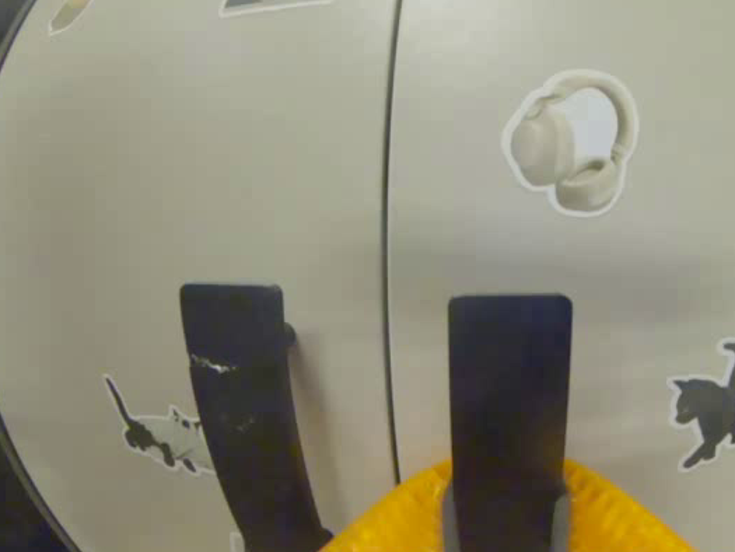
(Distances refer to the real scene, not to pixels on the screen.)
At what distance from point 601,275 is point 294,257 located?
104 millimetres

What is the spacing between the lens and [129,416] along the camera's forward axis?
17.4 centimetres

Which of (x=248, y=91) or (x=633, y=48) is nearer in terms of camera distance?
(x=633, y=48)

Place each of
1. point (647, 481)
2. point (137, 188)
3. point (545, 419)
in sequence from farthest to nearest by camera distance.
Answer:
point (137, 188), point (647, 481), point (545, 419)

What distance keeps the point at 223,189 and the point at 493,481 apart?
0.454 ft

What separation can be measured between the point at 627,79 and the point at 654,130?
0.077 ft

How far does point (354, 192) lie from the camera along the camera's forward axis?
15.0 cm

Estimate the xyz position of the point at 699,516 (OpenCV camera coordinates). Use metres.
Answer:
(0.132, 0.122, 0.127)

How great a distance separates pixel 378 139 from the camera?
0.483 feet

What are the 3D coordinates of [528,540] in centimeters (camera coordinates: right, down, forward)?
(4.0, 8.7, 10.2)

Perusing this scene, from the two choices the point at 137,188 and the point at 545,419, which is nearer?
the point at 545,419

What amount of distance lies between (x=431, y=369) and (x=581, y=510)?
0.071 metres

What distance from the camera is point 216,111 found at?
0.154m

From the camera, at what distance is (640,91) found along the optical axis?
0.121 metres

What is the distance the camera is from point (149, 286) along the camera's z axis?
0.541 ft

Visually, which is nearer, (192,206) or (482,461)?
(482,461)

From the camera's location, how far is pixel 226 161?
156 mm

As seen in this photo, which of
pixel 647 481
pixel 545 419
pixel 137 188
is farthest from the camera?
pixel 137 188

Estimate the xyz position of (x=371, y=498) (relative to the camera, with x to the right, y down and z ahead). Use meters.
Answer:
(-0.004, 0.102, 0.165)

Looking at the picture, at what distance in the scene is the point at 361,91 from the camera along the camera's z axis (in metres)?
0.147

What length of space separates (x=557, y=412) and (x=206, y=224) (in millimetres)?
136

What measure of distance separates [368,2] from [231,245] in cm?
11.4

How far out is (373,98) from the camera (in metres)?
0.147
